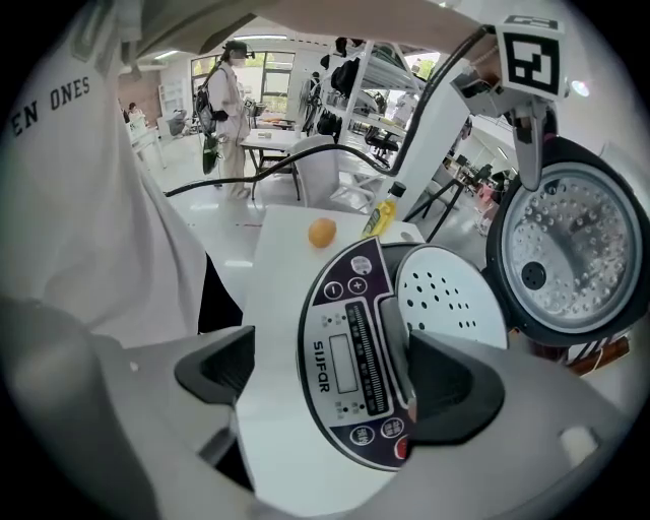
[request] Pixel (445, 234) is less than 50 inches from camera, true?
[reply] Nope.
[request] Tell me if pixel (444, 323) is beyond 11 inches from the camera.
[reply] Nope.
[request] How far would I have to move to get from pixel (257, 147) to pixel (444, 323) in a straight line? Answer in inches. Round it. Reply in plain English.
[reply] Just about 65 inches.
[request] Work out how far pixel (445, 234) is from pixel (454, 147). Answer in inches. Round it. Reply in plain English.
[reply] Roughly 52 inches.
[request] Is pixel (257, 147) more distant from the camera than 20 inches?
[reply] Yep.
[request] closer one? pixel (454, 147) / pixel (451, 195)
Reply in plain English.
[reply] The nearer one is pixel (451, 195).
